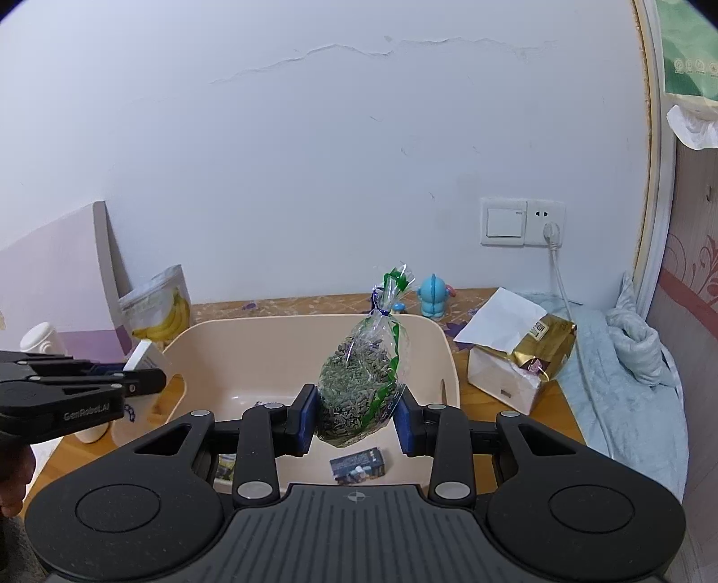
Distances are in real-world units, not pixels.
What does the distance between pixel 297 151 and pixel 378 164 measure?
0.463 feet

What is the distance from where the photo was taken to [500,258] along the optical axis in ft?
1.928

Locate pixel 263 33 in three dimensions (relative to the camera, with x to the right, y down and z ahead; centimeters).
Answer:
(-15.6, -48.0, 40.4)

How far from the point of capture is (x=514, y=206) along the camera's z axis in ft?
1.742

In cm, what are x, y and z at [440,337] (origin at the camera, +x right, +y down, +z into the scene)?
(8.0, 2.1, 30.8)

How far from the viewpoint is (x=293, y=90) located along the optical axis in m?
0.462

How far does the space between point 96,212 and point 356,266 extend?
0.596 meters

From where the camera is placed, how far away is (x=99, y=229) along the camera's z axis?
1.871ft

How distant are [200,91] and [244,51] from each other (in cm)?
10.9

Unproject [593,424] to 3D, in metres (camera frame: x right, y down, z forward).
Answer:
(0.336, 0.154, 0.366)

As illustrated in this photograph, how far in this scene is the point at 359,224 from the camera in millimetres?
581

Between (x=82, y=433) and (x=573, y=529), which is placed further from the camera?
(x=82, y=433)

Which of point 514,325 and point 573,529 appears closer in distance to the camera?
point 573,529

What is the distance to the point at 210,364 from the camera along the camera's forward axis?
39.4 centimetres

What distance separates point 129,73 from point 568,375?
98.6cm

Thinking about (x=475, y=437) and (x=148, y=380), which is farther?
(x=148, y=380)

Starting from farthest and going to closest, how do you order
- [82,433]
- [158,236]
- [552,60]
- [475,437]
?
[158,236] > [552,60] > [82,433] > [475,437]

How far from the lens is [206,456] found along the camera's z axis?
74 millimetres

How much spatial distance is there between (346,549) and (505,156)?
1.980 ft

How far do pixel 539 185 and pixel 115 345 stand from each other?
3.139 feet

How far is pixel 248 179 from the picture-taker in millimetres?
549

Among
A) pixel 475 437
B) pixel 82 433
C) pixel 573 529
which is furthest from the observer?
pixel 82 433

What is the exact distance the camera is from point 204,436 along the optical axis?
0.250 ft
